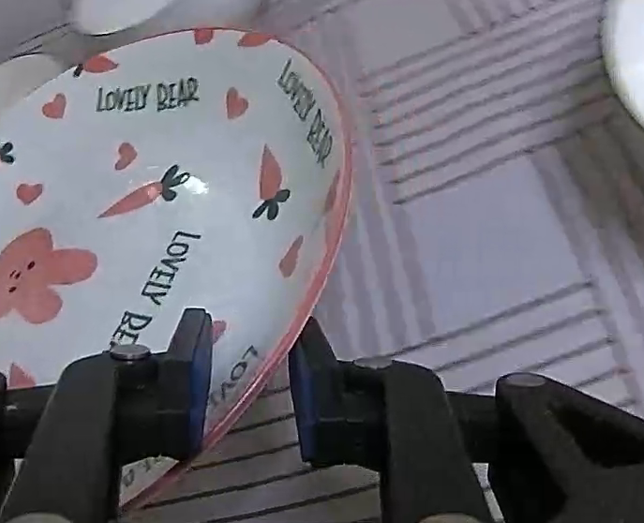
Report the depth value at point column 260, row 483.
0.230 meters
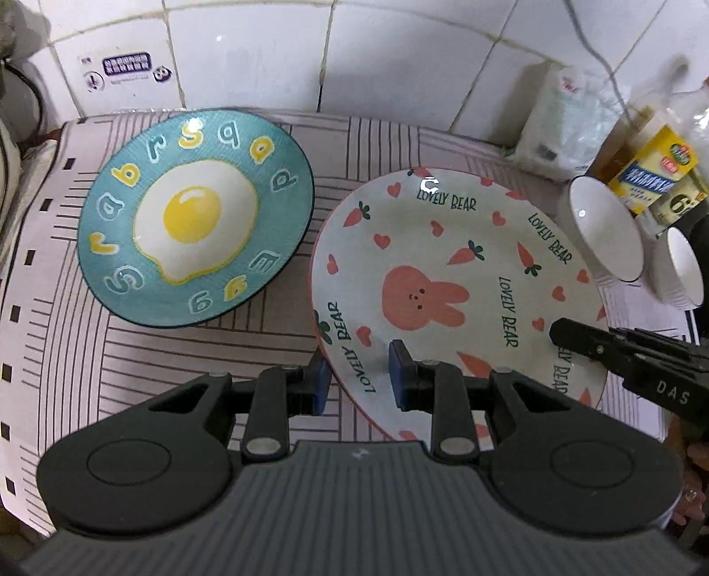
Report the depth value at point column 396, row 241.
0.202 meters
